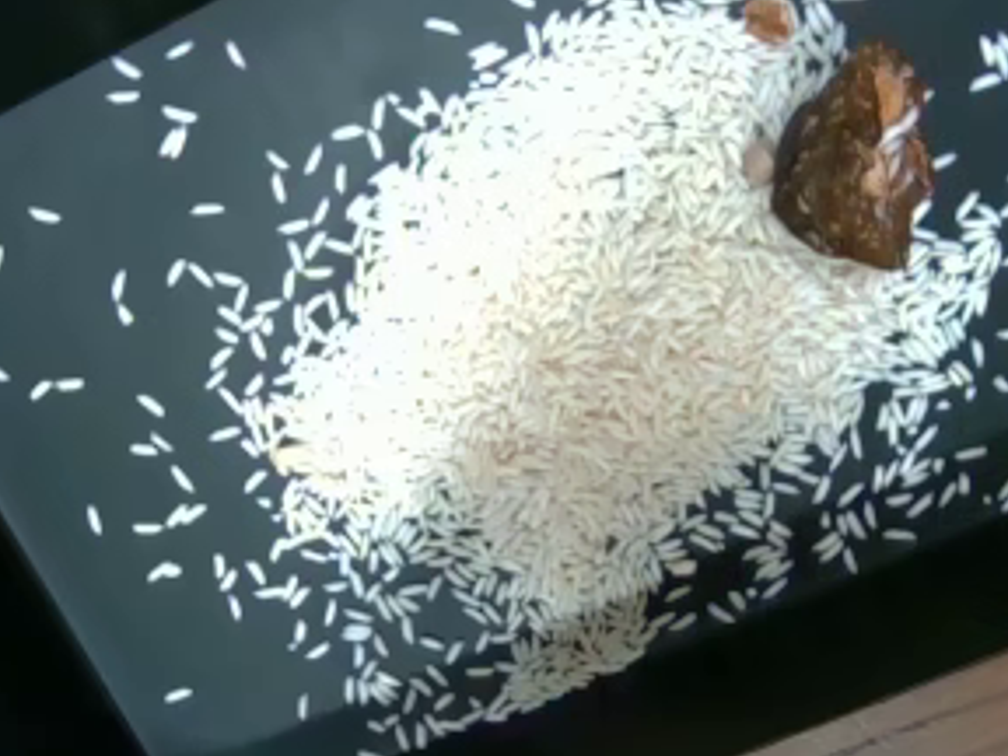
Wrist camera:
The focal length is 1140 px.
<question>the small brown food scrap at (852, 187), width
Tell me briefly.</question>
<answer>Looks like 0.028 m.</answer>
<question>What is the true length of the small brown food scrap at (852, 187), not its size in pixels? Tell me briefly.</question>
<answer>About 0.040 m.</answer>
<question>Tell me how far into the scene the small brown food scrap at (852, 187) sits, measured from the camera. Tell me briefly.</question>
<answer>Estimated at 0.202 m.</answer>
